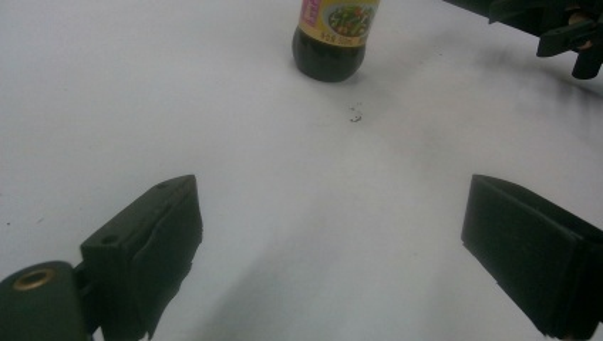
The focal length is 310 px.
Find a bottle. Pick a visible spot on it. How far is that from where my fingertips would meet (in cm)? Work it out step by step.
Where the fingertips would meet: at (327, 191), depth: about 11.4 cm
Bottle: at (336, 20), depth: about 23.1 cm
Forward = object depth - fingertip depth = 23.1 - 11.4 = 11.7 cm
Right of the fingertips: about 1.6 cm
Down from the fingertips: about -12.0 cm
Distance = sqrt(forward^2 + right^2 + down^2) = sqrt(11.7^2 + 1.6^2 + (-12.0)^2) = 16.8 cm
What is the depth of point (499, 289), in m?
0.165
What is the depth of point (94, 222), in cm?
14.7
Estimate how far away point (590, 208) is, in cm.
22.6
